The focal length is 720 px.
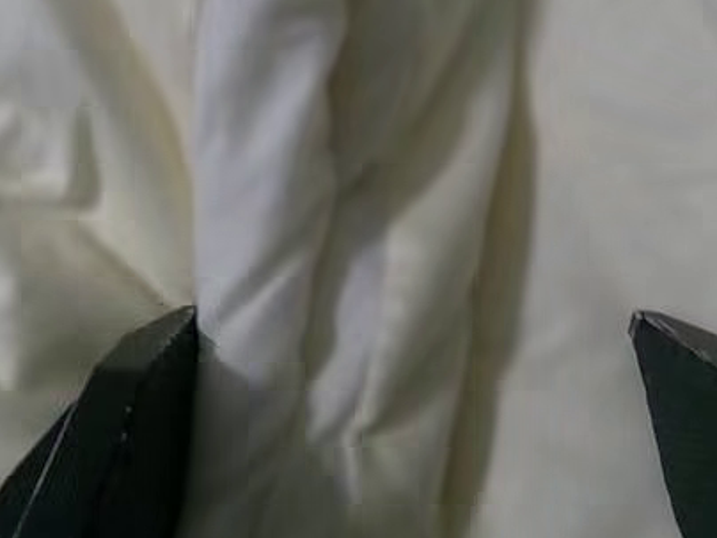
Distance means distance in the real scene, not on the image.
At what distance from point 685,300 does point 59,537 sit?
0.289 ft

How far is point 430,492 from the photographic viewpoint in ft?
0.361

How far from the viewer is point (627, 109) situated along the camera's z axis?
114 millimetres

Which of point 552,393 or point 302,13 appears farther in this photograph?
point 552,393

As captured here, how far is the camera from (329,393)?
0.321ft

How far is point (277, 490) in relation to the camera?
3.75 inches

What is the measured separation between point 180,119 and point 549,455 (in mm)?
77

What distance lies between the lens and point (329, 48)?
9.2cm

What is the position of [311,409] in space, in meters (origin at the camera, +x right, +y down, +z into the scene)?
(-0.006, 0.019, 0.097)

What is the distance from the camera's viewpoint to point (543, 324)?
0.111m

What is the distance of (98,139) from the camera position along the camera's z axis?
0.366ft

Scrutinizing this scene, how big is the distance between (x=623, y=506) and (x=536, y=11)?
78 mm

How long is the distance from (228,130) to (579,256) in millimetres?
57

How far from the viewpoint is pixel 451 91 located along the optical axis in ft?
0.347

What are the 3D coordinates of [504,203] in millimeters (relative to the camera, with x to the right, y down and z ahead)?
(23, -10, 111)

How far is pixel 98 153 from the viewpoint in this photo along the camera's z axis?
11.1 cm

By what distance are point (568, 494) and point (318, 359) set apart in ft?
0.149

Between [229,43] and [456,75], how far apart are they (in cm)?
3.5

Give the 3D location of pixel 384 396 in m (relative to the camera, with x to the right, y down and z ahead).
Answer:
(0.004, 0.017, 0.099)
